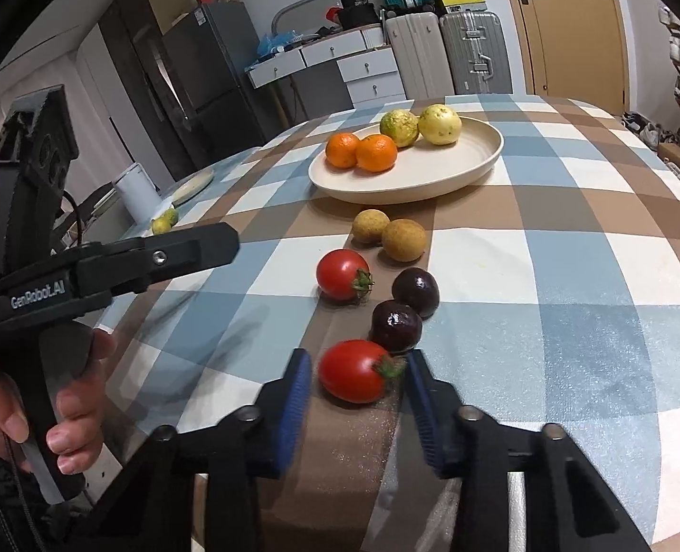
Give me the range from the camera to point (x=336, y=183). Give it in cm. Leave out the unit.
28.1
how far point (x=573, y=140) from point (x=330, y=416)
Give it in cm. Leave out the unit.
39.2
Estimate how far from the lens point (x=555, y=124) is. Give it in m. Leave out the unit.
0.287
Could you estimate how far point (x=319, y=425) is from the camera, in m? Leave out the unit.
0.129
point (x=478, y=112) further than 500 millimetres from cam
nope
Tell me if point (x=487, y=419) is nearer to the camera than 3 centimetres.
nope
